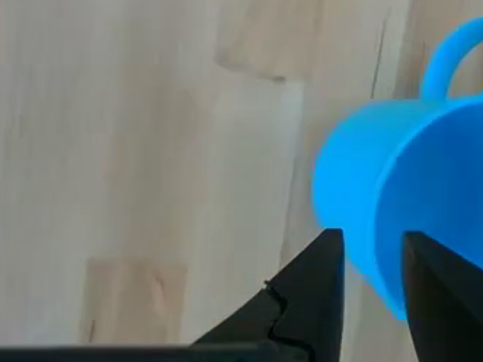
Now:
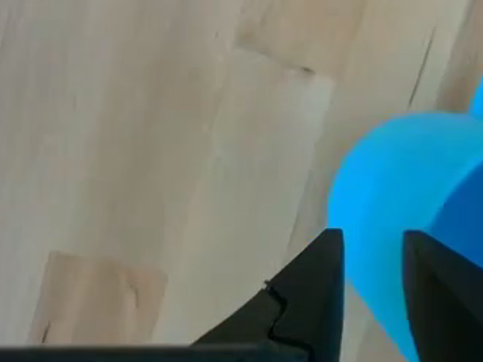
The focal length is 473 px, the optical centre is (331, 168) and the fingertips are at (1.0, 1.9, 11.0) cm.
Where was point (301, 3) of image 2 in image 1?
[266, 23]
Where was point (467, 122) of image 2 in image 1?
[407, 106]
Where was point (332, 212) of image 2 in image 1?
[316, 196]
